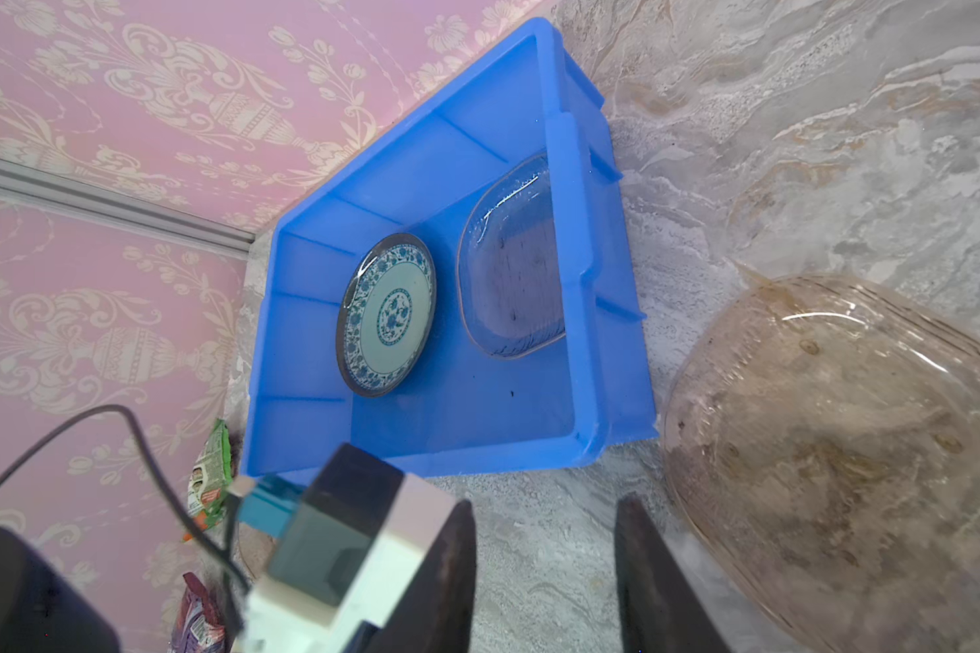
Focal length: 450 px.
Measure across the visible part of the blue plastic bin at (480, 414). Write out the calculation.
Real size ≈ 24.0 cm
Opposite edges: (423, 105), (450, 474)
Size in the image = √((450 - 423)² + (474 - 105)²) = 370 px
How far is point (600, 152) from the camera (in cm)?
30.0
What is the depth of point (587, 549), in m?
0.280
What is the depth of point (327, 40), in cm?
47.9
